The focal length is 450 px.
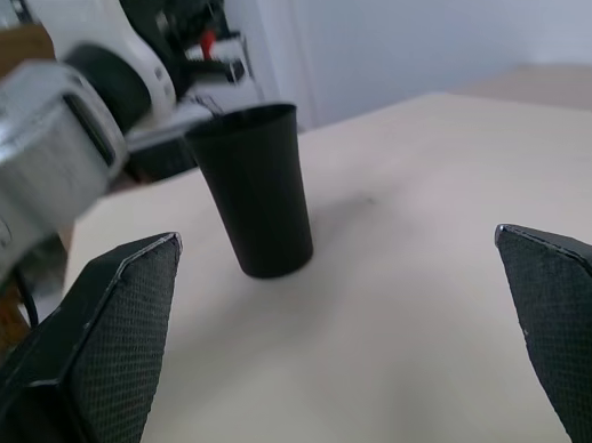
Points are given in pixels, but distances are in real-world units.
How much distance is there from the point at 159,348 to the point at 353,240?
27.7 cm

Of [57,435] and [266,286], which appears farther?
[266,286]

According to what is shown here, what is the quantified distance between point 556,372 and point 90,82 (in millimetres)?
219

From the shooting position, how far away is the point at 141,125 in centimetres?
24.8

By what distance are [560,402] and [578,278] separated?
0.90 inches

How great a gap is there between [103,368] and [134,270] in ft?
0.057

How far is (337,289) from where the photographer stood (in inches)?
11.75

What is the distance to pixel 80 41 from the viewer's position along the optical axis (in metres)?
0.223

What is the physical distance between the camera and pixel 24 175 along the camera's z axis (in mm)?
178

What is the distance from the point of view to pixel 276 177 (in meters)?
0.293

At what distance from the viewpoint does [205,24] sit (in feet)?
0.871

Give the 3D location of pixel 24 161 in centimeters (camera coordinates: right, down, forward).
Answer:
(-10.7, -2.4, 17.6)

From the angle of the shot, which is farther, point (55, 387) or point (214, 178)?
point (214, 178)

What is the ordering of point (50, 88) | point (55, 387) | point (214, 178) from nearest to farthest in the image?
point (55, 387) → point (50, 88) → point (214, 178)

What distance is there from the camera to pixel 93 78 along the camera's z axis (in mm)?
216

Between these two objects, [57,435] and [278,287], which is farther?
[278,287]

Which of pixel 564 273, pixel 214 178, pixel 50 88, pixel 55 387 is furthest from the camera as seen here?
pixel 214 178

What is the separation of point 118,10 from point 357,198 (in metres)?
0.261

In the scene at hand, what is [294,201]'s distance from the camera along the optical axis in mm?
313

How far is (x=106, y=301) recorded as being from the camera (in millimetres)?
66

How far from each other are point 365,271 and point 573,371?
0.779 feet

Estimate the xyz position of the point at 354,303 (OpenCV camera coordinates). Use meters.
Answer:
(0.036, 0.051, 0.279)

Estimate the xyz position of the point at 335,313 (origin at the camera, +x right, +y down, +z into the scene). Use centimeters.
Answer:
(2.4, 5.6, 27.4)
